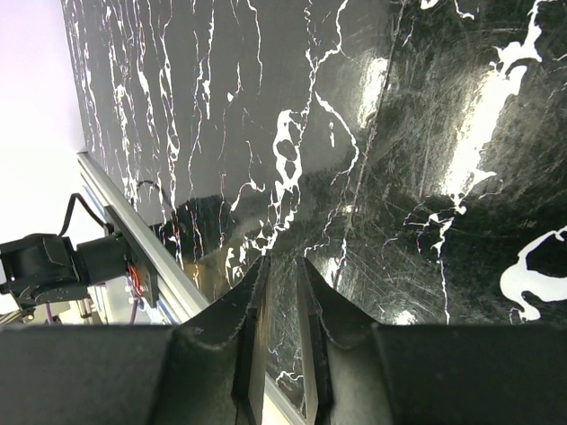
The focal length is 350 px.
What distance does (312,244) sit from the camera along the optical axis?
0.643 feet

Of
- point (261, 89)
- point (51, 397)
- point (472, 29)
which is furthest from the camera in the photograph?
point (261, 89)

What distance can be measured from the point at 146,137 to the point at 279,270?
9.10 inches

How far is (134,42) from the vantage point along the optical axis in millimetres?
334

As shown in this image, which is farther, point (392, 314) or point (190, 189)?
point (190, 189)

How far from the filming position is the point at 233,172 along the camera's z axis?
0.245 meters

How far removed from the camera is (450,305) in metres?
0.137

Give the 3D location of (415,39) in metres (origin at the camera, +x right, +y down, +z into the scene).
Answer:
(0.047, -0.061, 0.125)

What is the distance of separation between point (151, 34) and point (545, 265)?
320 mm

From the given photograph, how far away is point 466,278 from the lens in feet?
0.426

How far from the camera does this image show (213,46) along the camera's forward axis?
0.229 metres

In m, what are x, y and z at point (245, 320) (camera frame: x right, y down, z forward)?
(-0.009, 0.025, 0.081)

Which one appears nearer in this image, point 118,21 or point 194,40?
point 194,40

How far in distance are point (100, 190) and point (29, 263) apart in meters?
0.210

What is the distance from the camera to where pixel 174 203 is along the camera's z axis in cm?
34.8

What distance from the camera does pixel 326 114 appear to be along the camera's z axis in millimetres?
166

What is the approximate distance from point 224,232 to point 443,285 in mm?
179

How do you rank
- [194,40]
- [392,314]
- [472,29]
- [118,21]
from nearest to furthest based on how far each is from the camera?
[472,29]
[392,314]
[194,40]
[118,21]

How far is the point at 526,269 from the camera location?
0.113 metres

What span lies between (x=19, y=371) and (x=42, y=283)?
19.03 inches

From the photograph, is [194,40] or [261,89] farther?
[194,40]

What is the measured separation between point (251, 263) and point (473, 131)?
17.6cm

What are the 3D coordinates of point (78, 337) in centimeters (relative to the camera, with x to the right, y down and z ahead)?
(-1.9, 1.2, 3.3)
